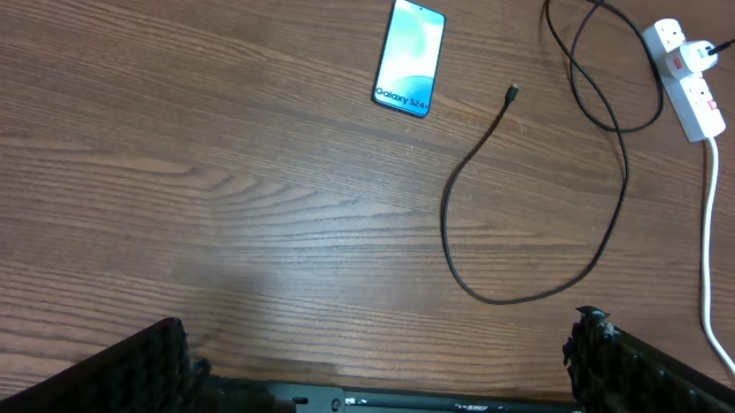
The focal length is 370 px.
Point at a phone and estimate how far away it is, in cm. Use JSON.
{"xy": [407, 72], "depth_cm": 47.6}
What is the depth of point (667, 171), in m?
0.579
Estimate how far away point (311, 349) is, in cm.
39.4
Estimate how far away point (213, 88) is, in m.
0.414
